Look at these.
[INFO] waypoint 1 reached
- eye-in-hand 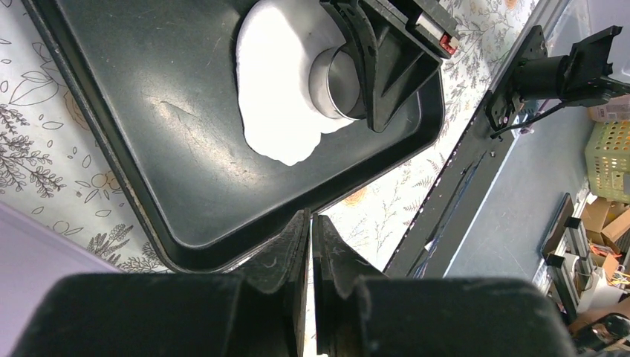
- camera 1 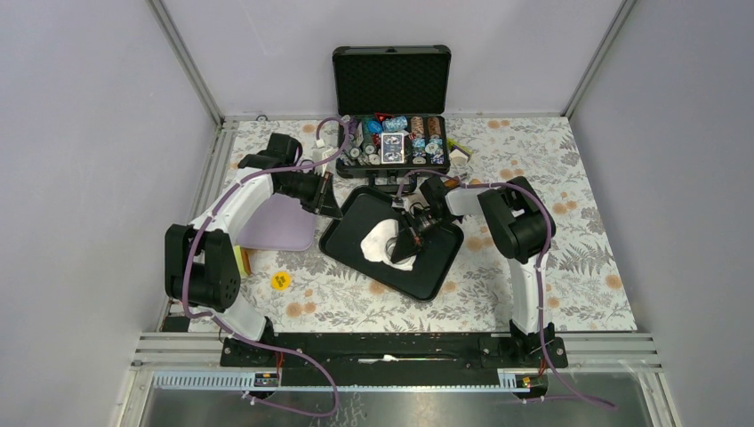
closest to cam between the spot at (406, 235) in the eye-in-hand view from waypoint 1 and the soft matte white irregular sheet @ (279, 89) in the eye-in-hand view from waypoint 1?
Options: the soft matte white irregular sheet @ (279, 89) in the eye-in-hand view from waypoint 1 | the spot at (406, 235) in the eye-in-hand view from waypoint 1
the soft matte white irregular sheet @ (279, 89) in the eye-in-hand view from waypoint 1
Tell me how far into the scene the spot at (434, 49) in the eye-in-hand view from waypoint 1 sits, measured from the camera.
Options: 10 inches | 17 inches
10 inches
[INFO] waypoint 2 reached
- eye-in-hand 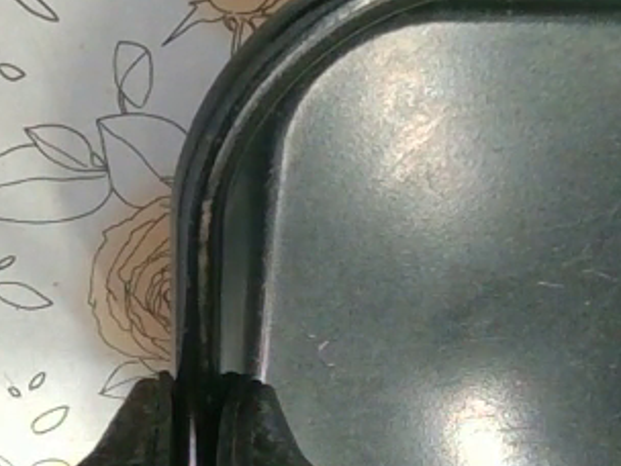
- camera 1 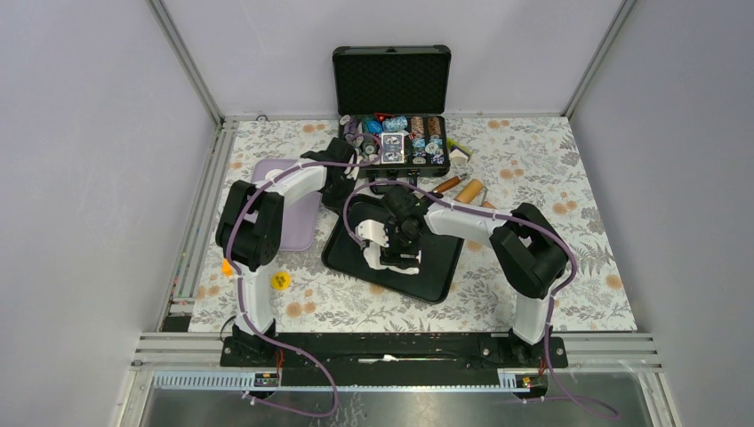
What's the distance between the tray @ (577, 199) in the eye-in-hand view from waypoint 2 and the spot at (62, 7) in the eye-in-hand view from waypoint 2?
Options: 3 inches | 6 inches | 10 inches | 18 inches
3 inches
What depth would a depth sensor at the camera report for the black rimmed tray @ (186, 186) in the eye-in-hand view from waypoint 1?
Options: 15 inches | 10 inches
10 inches
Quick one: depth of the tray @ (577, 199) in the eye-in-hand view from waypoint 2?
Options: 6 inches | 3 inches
6 inches
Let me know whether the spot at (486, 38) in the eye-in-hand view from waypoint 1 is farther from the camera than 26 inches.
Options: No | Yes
No
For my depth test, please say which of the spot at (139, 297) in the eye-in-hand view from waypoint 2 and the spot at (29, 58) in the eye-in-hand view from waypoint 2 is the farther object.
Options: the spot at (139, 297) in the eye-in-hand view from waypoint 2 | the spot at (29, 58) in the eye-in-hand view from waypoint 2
the spot at (139, 297) in the eye-in-hand view from waypoint 2
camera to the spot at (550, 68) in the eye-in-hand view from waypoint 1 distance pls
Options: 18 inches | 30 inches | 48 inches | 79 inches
18 inches
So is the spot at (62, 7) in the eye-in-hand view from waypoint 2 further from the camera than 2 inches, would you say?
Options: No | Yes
Yes
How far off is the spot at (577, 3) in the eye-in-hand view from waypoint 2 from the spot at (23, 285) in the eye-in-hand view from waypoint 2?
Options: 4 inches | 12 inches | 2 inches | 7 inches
4 inches
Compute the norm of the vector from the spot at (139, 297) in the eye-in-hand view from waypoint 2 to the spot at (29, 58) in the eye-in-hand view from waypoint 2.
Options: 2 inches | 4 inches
2 inches
